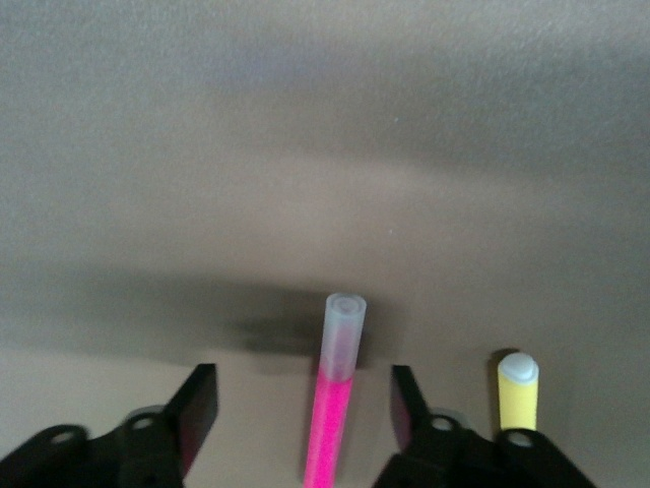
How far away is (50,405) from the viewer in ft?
0.625

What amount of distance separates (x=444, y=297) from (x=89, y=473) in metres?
0.126

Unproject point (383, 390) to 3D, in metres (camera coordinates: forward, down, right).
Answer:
(0.181, 0.066, 0.026)

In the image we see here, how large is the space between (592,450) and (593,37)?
19.4cm

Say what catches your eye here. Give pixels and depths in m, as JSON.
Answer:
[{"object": "marker", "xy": [331, 428], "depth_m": 0.179}]

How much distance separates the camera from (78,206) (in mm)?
139

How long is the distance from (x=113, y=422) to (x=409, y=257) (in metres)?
0.170

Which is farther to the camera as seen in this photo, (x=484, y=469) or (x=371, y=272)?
(x=371, y=272)

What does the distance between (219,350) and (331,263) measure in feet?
0.216

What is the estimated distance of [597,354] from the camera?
0.548ft

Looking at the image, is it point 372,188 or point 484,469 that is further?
point 372,188

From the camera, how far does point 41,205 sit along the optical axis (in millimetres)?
139

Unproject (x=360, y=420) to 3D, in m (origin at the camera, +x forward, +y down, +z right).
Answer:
(0.192, 0.084, 0.016)

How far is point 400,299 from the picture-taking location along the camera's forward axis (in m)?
0.156

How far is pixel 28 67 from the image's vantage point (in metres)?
0.117

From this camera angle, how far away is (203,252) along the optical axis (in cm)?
14.7

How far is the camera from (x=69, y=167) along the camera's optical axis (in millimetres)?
132

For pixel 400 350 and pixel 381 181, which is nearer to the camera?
pixel 381 181
